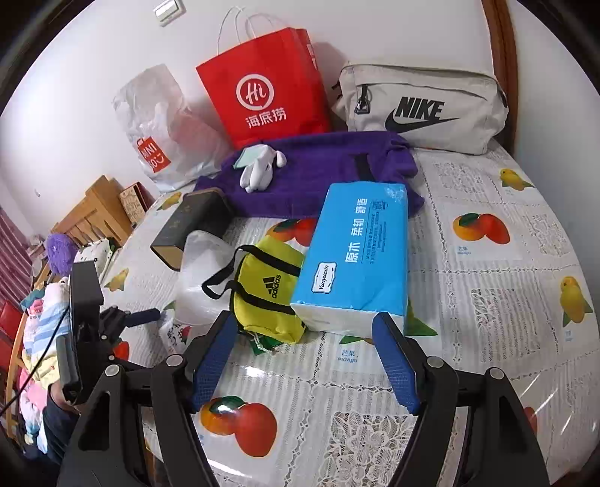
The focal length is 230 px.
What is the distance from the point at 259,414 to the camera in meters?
0.167

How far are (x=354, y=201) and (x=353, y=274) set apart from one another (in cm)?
8.6

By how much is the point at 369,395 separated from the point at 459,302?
0.394 ft

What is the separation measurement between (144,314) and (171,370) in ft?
0.813

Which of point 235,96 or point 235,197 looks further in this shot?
point 235,96

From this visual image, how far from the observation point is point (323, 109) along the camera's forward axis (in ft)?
1.411

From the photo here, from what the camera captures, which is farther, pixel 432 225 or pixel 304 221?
pixel 304 221

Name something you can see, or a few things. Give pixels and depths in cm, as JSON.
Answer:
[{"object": "red paper bag", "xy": [266, 94], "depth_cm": 38.0}, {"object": "white glove", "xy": [259, 169], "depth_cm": 37.5}, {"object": "grey Nike bag", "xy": [423, 109], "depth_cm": 31.1}, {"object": "fruit-print tablecloth", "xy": [487, 285], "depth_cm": 18.1}, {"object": "purple towel", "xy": [322, 169], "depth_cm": 38.6}, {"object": "blue tissue pack", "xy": [357, 259], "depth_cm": 17.7}]

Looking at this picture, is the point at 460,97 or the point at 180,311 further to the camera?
the point at 460,97

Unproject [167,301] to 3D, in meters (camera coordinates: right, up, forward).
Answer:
(-0.201, -0.067, 0.290)

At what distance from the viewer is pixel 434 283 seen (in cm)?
20.4

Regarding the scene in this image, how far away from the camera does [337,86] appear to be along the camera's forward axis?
44.3 centimetres

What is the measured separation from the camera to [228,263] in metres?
0.223

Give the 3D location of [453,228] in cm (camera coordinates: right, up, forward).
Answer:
(17.9, 3.2, 23.6)

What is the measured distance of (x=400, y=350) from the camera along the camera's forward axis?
0.080m

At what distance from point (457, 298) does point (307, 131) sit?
0.418 meters

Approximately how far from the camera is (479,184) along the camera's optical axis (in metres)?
0.271

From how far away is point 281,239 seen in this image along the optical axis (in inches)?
11.95
